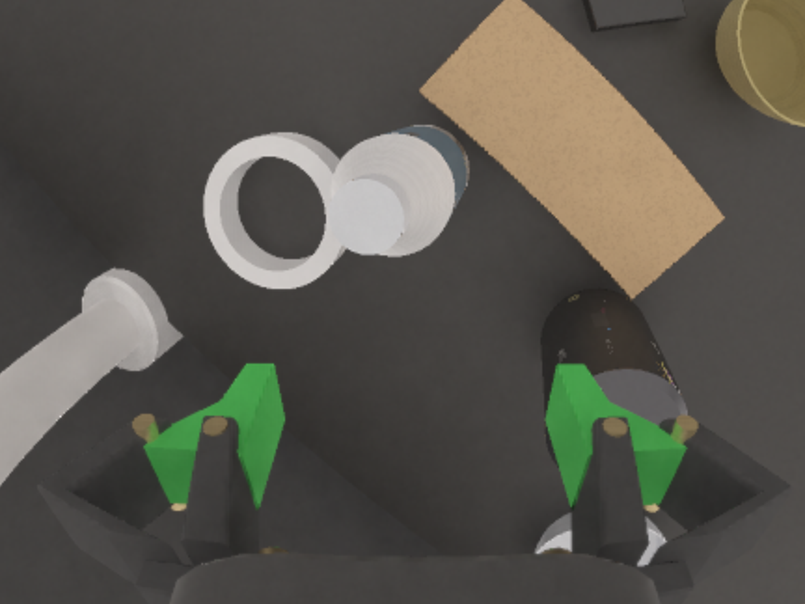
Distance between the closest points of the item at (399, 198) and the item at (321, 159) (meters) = 0.02
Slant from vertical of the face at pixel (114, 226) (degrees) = 90
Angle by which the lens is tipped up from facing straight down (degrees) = 26
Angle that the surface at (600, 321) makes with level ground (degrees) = 90
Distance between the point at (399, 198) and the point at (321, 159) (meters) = 0.12
